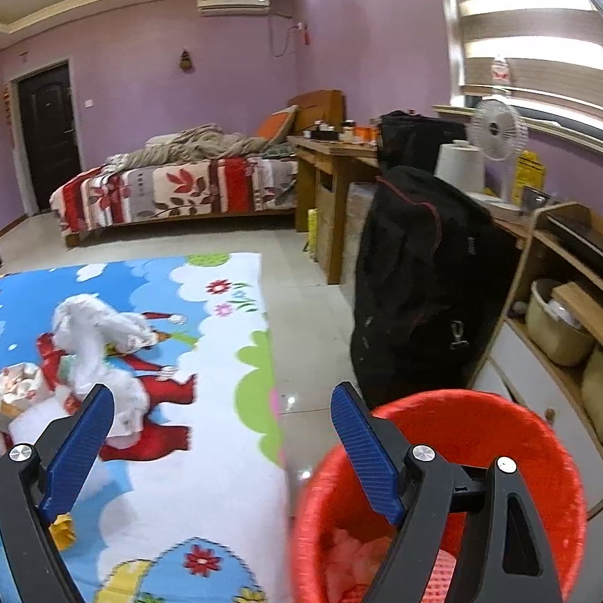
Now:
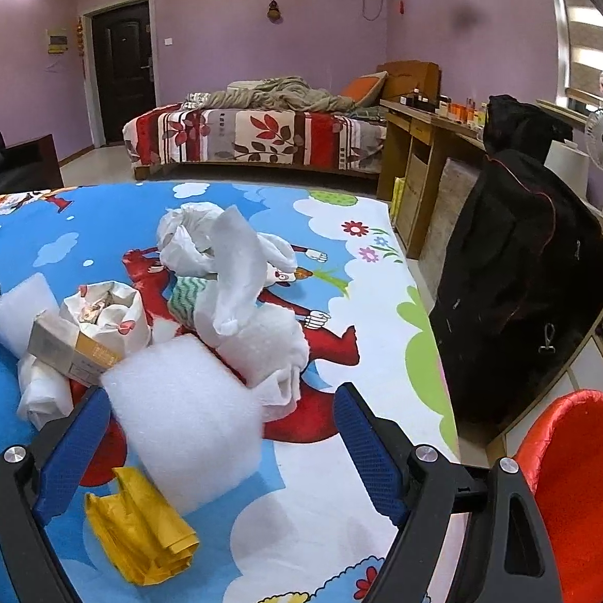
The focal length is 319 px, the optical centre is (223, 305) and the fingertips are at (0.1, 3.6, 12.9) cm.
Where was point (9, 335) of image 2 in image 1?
out of view
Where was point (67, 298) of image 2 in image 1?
out of view
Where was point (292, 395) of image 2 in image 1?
[134, 429]
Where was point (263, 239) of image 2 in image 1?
[122, 318]
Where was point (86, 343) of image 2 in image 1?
[7, 407]
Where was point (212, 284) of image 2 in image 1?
[76, 360]
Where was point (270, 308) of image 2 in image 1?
[113, 372]
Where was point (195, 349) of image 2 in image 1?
[56, 404]
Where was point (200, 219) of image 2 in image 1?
[76, 310]
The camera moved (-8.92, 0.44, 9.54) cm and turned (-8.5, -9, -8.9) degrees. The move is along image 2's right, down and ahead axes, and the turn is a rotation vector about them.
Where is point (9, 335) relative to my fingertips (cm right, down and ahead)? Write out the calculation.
In image 1: out of view, so can't triangulate
Estimated depth ≈ 20.0 cm
Right of the camera ≈ -16.2 cm
Down from the camera ≈ 2.3 cm
Offset = (right, down, depth) - fingertips = (-16.2, 2.3, 20.0) - (0.1, 3.6, 12.9) = (-16.3, -1.3, 7.1) cm
Between the fingers? no
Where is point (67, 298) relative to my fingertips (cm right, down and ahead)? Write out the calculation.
In image 1: out of view, so can't triangulate
Estimated depth ≈ 21.8 cm
Right of the camera ≈ -11.6 cm
Down from the camera ≈ -0.5 cm
Offset = (right, down, depth) - fingertips = (-11.6, -0.5, 21.8) - (0.1, 3.6, 12.9) = (-11.7, -4.1, 8.9) cm
Between the fingers? no
